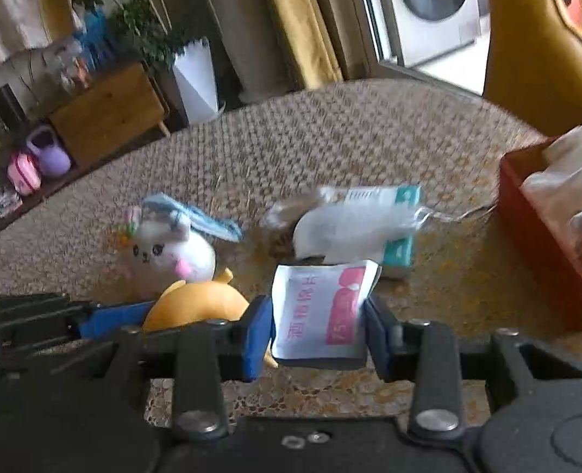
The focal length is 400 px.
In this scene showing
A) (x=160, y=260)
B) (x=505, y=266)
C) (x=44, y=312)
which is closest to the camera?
(x=44, y=312)

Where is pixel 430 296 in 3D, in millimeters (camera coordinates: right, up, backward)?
(126, -56, -352)

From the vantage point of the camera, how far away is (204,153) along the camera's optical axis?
680 millimetres

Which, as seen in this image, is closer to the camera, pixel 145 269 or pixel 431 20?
pixel 145 269

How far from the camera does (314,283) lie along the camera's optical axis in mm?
146

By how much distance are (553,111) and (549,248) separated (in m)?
0.52

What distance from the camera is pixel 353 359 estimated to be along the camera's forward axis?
0.420 ft

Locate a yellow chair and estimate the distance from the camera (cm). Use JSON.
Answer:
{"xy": [546, 18], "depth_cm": 57.9}

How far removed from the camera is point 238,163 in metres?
0.62

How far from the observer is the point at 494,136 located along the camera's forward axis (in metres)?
0.48

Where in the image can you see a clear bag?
(361,228)

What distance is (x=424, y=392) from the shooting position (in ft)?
0.22

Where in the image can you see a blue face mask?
(198,214)

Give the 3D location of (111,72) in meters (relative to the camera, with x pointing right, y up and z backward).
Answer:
(-0.840, 0.735, -1.618)

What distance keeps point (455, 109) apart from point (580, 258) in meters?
0.33

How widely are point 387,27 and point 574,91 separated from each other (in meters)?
1.27

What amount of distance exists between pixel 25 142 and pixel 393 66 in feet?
5.77

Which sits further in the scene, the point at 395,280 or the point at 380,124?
the point at 380,124

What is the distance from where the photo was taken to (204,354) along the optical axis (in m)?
0.08

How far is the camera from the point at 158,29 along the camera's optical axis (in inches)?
65.25
